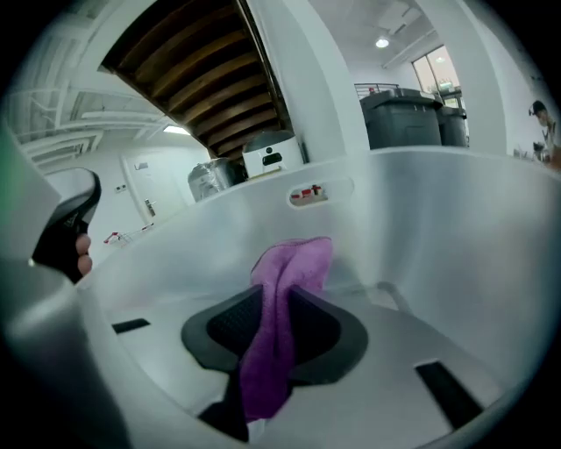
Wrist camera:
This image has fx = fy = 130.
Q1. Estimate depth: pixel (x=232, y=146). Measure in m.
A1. 1.94

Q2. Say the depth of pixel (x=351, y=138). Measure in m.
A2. 0.36

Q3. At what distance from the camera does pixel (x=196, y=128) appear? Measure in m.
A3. 1.46

